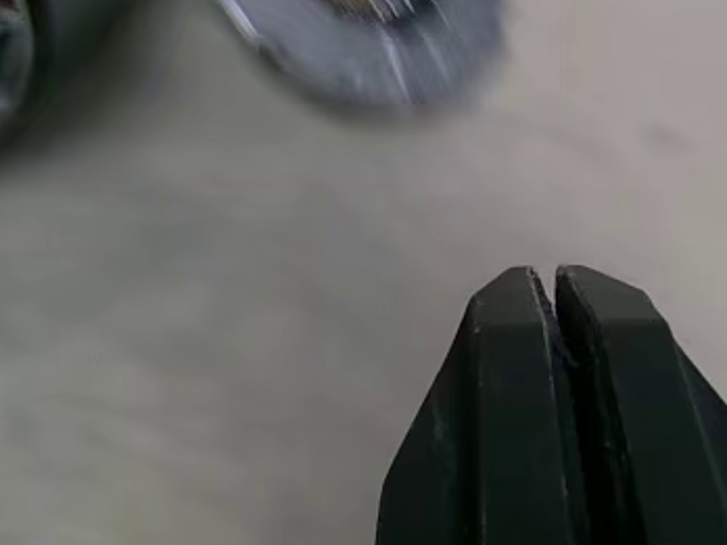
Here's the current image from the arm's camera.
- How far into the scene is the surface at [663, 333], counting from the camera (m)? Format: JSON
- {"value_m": 0.072}
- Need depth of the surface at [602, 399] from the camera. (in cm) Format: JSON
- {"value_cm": 6.8}
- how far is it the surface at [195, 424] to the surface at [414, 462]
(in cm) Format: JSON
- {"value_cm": 8.9}
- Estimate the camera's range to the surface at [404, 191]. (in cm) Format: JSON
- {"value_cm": 18.2}
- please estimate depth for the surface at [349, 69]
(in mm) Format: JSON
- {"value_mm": 185}
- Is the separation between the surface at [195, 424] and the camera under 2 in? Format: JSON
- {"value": false}
